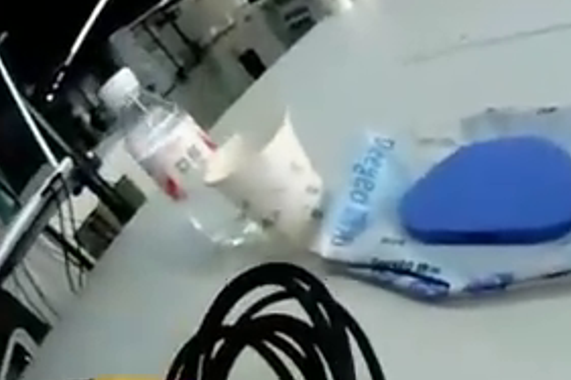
Quick check: width of the cup at pixel (273, 183)? Roughly is fine. Answer in a sentence.
Edge to edge, the cup at pixel (273, 183) spans 6 cm.
